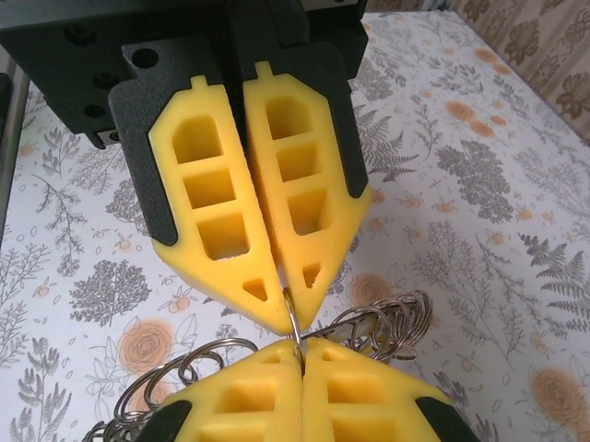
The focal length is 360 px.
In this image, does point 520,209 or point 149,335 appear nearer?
point 149,335

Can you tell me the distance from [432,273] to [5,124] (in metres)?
0.48

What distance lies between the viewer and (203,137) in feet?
0.29

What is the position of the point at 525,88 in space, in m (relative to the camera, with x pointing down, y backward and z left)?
(-0.209, -0.562, -0.359)

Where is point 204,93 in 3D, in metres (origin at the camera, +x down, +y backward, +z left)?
(-0.030, -0.085, 0.022)

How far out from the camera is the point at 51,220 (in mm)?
333

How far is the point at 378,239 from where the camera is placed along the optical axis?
1.198 feet

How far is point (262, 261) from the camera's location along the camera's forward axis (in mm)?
86

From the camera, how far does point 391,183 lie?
1.349 ft

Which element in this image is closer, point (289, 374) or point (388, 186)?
point (289, 374)

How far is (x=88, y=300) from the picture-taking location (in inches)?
11.63

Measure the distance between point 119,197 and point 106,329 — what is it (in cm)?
13.3

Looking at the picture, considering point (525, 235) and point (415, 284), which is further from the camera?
point (525, 235)

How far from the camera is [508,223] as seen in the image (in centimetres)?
39.9

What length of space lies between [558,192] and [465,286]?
0.678ft

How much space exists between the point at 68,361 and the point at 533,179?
0.52 meters

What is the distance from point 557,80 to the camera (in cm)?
56.0

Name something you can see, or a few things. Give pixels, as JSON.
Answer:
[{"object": "keyring", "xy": [387, 322]}]
